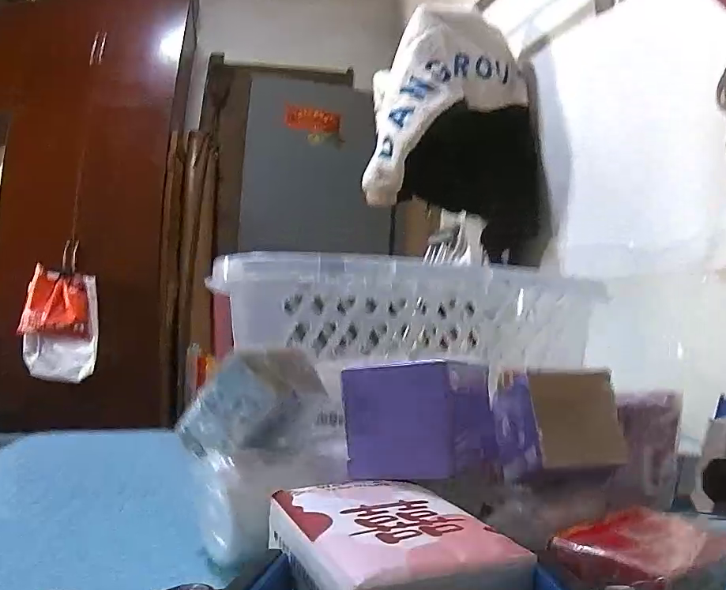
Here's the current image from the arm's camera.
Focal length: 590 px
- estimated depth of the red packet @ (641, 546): 0.146m.
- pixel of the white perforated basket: (404, 317)
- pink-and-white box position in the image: (404, 562)
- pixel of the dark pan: Not in the image.
